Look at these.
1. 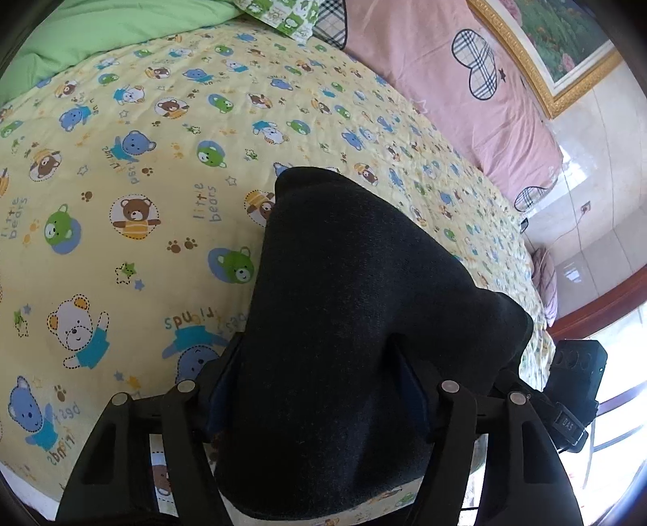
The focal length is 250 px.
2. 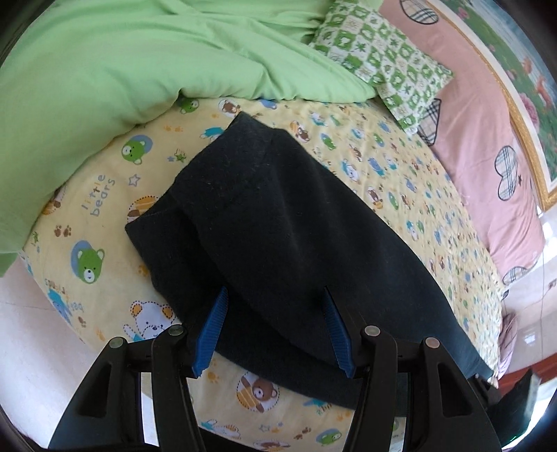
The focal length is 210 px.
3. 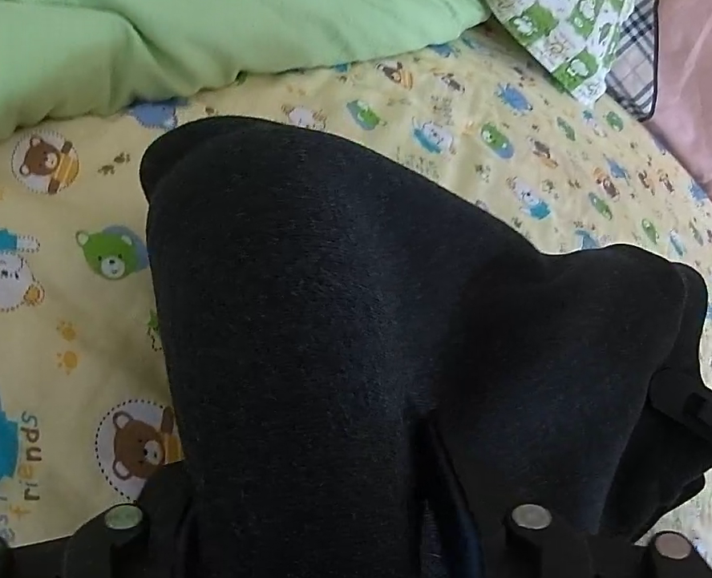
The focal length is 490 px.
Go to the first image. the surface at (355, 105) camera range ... 13.5 inches
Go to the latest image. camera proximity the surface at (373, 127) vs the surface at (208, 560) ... the surface at (208, 560)
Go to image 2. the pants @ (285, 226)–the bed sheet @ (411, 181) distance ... 14.9 inches
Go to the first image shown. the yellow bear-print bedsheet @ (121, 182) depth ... 4.3 inches
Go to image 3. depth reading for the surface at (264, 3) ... 9.5 inches
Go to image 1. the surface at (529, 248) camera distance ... 53.1 inches
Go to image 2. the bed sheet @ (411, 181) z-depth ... 14.5 inches
